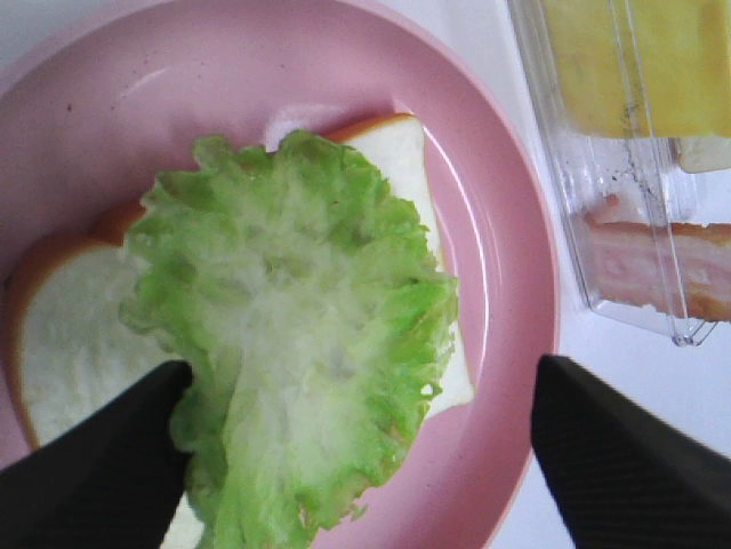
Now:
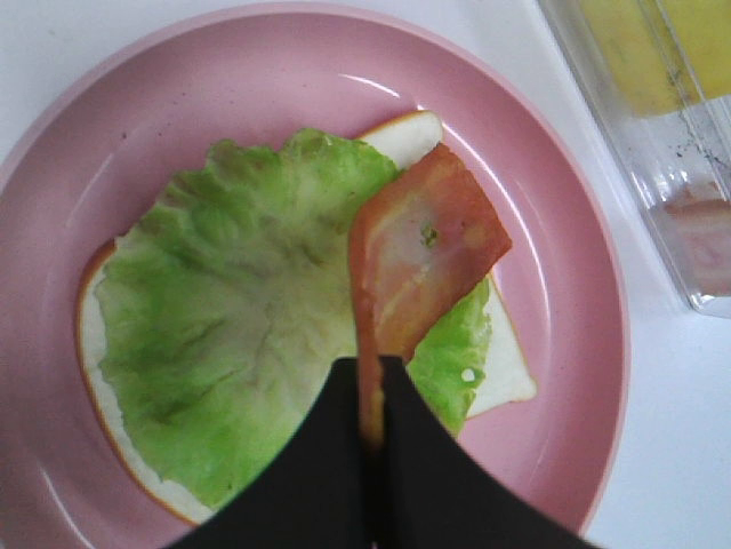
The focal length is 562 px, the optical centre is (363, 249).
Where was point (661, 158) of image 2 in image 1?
[596, 177]
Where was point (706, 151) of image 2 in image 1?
[641, 181]
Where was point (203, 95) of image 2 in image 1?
[170, 66]
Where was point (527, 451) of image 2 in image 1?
[452, 446]
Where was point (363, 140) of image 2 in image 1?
[350, 144]
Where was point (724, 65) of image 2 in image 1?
[682, 110]
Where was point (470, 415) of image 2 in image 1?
[417, 424]
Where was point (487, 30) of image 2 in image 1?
[460, 21]
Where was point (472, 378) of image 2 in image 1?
[429, 392]
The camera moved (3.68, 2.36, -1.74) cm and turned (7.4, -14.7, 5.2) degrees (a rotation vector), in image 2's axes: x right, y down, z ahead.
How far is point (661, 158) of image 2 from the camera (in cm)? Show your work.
In image 1: (596, 177)
Lens distortion: small
With the camera's turn undone = (596, 177) rotated by (-7.4, 14.7, -5.2) degrees = (780, 214)
Disparity in x = 780 - 661 = 119 px
Pixels from centre = 780 - 363 = 417 px
Depth = (focal length * move right - pixels from centre * move ahead) / disparity = (562 * 3.68 - 417 * (-1.74)) / 119 = (2068.16 - (-725.58)) / 119 = 2793.74 / 119 = 23.5 cm
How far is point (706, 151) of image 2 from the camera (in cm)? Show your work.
In image 1: (641, 181)
Lens distortion: small
With the camera's turn undone = (641, 181) rotated by (-7.4, 14.7, -5.2) degrees = (841, 212)
Disparity in x = 841 - 706 = 135 px
Pixels from centre = 841 - 363 = 478 px
Depth = (focal length * move right - pixels from centre * move ahead) / disparity = (562 * 3.68 - 478 * (-1.74)) / 135 = (2068.16 - (-831.72)) / 135 = 2899.88 / 135 = 21.5 cm
